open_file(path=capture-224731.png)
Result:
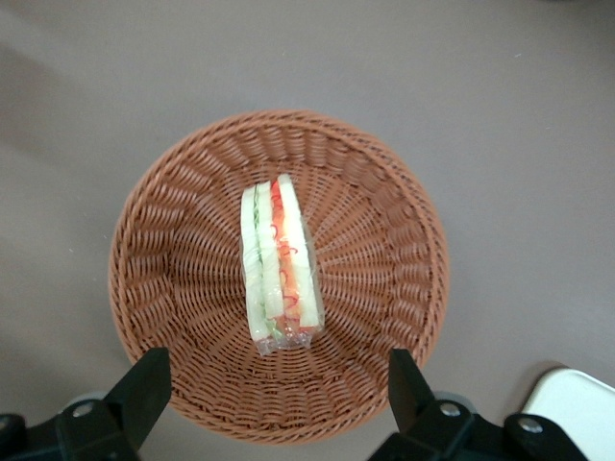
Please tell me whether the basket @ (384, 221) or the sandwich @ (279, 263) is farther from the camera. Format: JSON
{"answer": "basket"}
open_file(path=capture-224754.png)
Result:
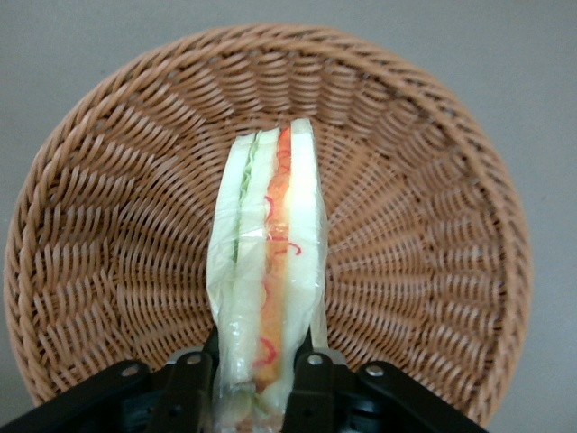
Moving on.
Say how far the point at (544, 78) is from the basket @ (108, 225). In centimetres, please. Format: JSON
{"answer_cm": 31.6}
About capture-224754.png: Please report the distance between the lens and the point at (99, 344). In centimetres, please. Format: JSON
{"answer_cm": 22.3}
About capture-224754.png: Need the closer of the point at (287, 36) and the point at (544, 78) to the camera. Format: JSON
{"answer": "point at (287, 36)"}
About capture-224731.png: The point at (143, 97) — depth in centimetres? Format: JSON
{"answer_cm": 35.8}
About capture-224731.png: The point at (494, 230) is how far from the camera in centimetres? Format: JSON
{"answer_cm": 38.0}
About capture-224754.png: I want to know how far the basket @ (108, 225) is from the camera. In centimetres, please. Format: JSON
{"answer_cm": 22.7}
